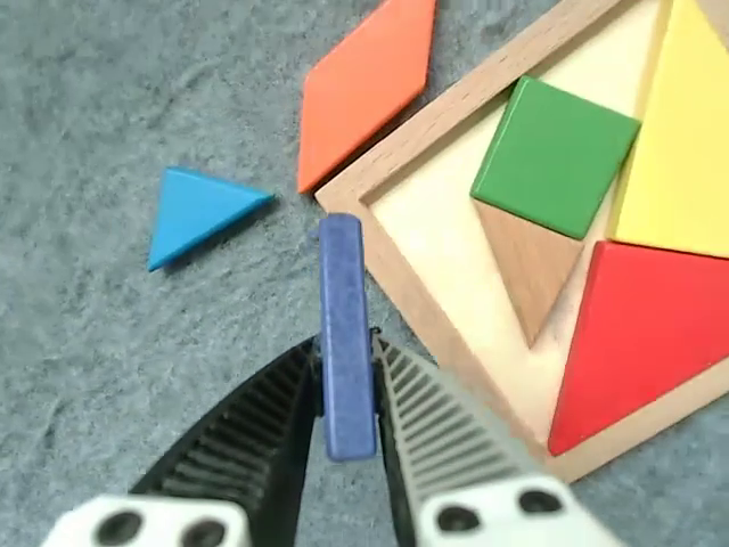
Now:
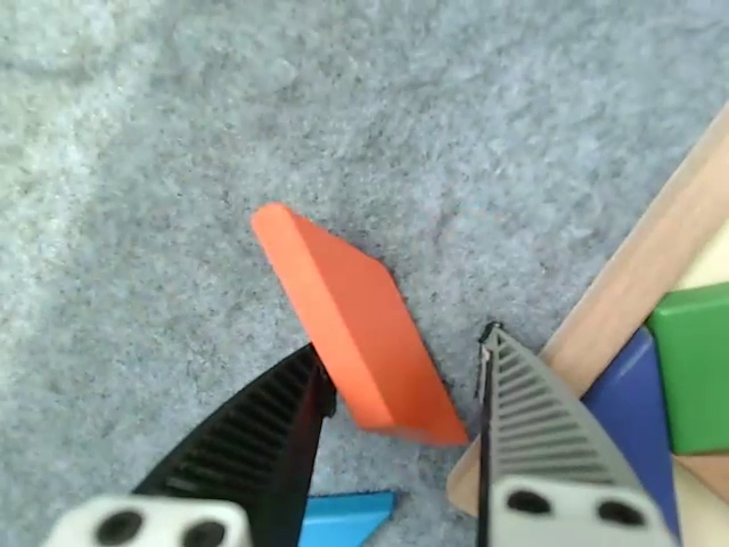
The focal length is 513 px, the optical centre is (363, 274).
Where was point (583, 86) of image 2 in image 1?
out of view
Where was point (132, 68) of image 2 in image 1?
out of view
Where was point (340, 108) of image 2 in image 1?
out of view
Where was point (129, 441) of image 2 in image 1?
[76, 76]
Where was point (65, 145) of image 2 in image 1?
out of view
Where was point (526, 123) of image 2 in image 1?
out of view
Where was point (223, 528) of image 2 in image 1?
on the gripper
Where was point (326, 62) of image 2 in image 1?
out of view
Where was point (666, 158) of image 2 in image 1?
out of view
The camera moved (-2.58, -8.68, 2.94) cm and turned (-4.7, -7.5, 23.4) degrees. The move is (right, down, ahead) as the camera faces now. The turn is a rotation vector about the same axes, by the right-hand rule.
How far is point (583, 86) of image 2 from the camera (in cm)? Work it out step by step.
In image 1: out of view, so can't triangulate
Depth by eye ≈ 10.2 cm
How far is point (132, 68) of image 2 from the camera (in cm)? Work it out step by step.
In image 1: out of view, so can't triangulate
Depth by eye ≈ 11.3 cm
